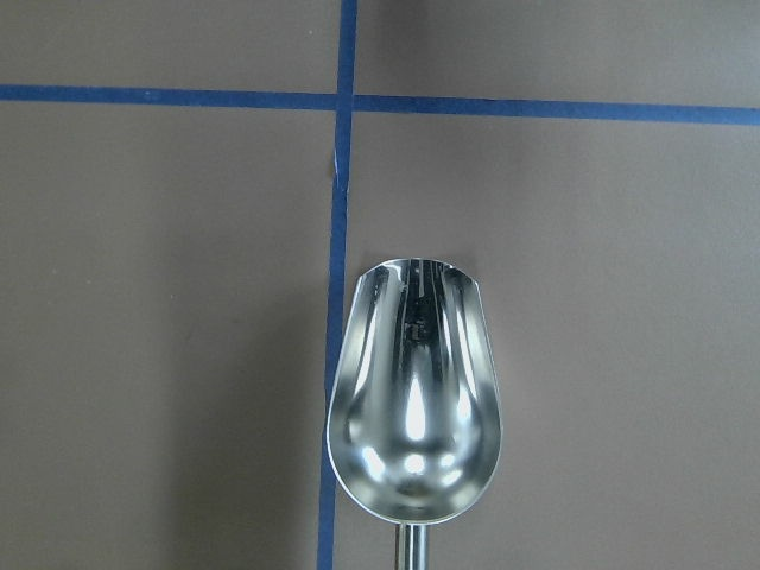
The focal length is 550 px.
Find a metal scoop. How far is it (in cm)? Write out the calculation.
Pixel: (412, 418)
Edge pixels: (329, 414), (499, 414)
Span in pixels = 499 − 329 = 170 px
Physical span ≈ 10.0 cm
Depth = focal length × physical span ÷ span in pixels = 550 × 10.0 ÷ 170 = 32.4 cm
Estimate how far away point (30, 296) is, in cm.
35.1
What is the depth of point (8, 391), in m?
0.355
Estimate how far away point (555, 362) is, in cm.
34.0
